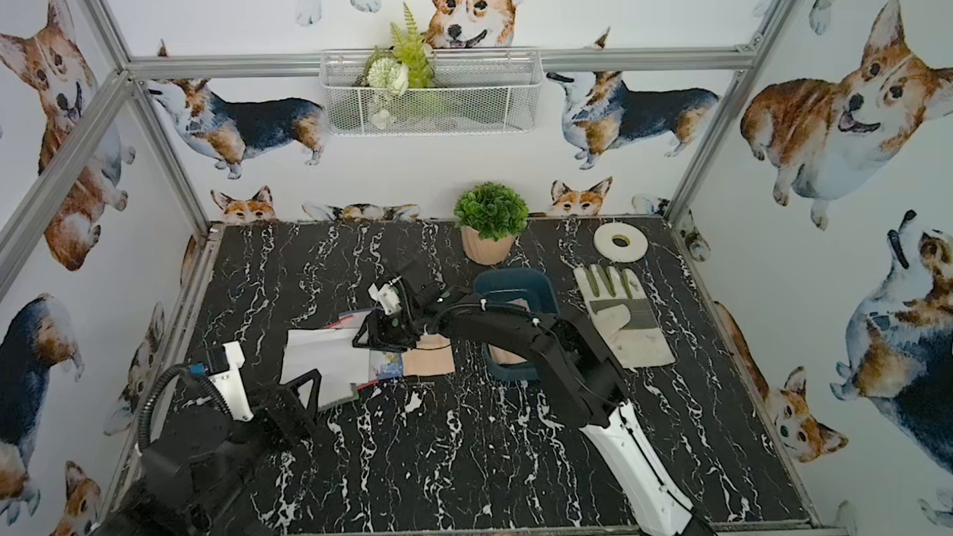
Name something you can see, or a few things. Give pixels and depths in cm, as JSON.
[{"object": "white tape roll", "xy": [603, 242], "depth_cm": 119.4}, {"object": "green artificial potted plant", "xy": [498, 212], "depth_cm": 101.6}, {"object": "aluminium frame post", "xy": [186, 192], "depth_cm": 115.4}, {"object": "beige ribbed plant pot", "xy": [483, 252], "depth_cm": 110.3}]
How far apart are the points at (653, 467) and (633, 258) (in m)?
0.624
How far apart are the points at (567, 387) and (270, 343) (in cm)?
64.4
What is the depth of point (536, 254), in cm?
117.8
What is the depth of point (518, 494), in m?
0.830
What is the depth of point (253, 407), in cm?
57.6
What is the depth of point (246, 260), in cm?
116.8
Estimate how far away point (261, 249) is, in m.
1.192
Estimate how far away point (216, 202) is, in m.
1.220
